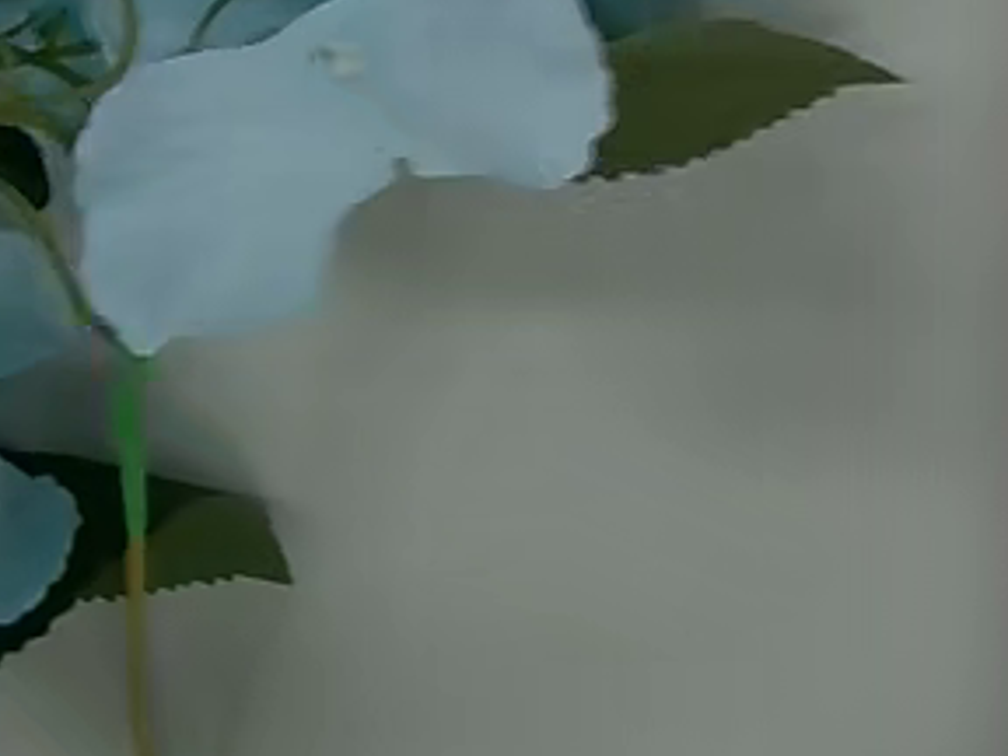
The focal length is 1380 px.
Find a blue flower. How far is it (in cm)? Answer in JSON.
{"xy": [208, 194], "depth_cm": 14.7}
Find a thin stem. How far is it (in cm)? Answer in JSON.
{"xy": [131, 652], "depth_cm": 27.9}
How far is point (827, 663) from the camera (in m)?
0.266
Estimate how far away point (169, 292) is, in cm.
14.6
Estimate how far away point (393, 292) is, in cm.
26.3
